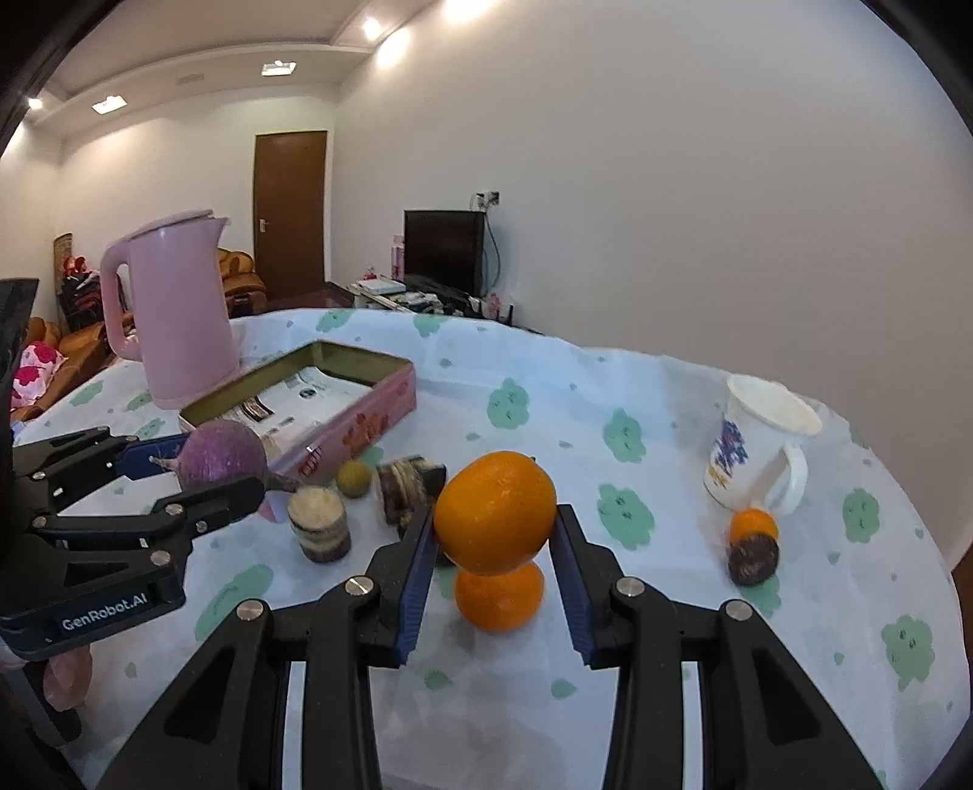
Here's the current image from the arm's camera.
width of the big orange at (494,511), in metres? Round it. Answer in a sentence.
From the image, the width of the big orange at (494,511) is estimated at 0.04 metres.
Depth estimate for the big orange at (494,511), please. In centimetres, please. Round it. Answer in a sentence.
Measured from the camera, the big orange at (494,511) is 10 centimetres away.
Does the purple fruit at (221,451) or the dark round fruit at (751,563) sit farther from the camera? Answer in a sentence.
Of the purple fruit at (221,451) and the dark round fruit at (751,563), the one farther from the camera is the dark round fruit.
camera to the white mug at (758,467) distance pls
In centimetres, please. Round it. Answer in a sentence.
In camera coordinates, the white mug at (758,467) has a depth of 24 centimetres.
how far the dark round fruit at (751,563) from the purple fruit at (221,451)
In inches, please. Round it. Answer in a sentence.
The distance of the dark round fruit at (751,563) from the purple fruit at (221,451) is about 12 inches.
